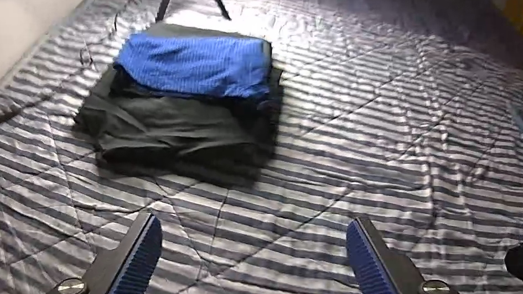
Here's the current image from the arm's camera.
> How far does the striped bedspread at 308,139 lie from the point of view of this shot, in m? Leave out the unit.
0.468
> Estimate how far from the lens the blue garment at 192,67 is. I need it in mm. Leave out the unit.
457
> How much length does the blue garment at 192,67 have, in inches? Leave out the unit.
8.4
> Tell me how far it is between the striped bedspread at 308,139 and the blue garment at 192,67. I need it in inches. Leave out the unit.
7.4
